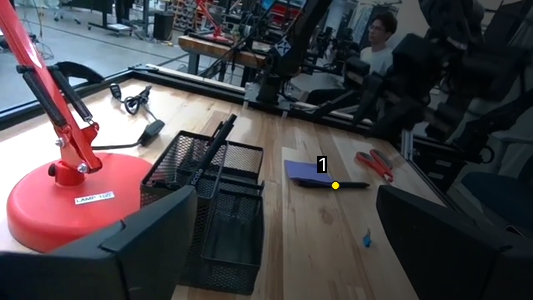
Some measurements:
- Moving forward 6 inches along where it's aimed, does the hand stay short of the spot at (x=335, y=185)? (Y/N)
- Y
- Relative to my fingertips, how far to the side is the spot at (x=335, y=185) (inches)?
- right by 4 inches
